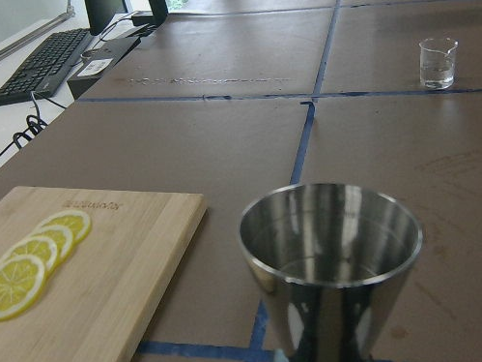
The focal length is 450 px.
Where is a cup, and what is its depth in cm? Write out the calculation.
Location: (438, 61)
Edges: (419, 63), (455, 63)
Size in pixels = 455 - 419 = 36 px
Physical size ≈ 4.7 cm
Depth = focal length × physical size / size in pixels = 450 × 4.7 / 36 = 58.8 cm
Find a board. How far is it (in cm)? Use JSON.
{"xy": [126, 257], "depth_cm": 40.2}
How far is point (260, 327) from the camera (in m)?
0.349
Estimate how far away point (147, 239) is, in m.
0.419
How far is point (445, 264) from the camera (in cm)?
37.8
